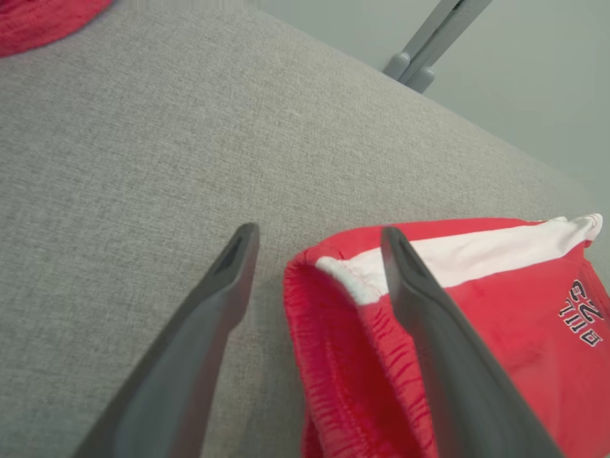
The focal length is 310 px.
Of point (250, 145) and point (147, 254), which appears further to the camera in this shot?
point (250, 145)

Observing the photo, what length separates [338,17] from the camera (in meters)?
0.58

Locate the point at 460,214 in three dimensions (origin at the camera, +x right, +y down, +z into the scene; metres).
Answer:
(0.126, -0.013, 0.245)

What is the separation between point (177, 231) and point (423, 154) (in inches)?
8.24

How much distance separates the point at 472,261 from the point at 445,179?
8.7 cm

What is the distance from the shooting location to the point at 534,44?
57.2 centimetres

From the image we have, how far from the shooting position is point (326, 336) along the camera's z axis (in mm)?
122

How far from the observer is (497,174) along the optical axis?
308 mm

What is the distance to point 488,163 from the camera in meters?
0.31

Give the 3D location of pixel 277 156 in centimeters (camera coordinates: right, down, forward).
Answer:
(-1.6, -4.6, 19.2)

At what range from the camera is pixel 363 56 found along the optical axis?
645mm

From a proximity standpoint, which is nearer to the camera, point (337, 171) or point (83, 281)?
point (83, 281)

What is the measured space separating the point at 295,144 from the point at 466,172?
17.3 centimetres

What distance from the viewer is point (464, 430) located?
5.5 centimetres

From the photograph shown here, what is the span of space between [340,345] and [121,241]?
0.10 metres

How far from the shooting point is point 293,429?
138 millimetres

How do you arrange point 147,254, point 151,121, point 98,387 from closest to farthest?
point 98,387 → point 147,254 → point 151,121

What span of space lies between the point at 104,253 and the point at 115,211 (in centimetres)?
2.0

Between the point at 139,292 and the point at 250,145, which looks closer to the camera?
the point at 139,292

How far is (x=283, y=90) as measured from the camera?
0.727 ft

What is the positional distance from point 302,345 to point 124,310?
0.07m

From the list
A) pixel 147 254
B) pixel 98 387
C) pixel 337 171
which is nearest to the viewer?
pixel 98 387

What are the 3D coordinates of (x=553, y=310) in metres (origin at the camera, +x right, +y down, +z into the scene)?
(0.178, 0.058, 0.214)
